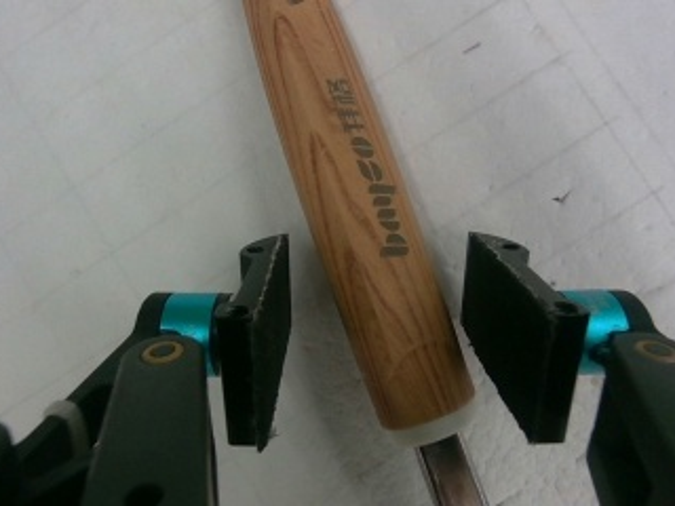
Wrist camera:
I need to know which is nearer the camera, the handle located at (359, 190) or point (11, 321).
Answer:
the handle located at (359, 190)
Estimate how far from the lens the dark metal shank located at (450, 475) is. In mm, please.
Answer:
around 99 mm
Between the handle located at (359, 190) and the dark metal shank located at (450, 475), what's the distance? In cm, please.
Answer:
around 6.4 cm
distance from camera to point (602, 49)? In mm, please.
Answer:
around 105 mm
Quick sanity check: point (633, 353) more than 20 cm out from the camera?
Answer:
no
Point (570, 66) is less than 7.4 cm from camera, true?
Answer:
no
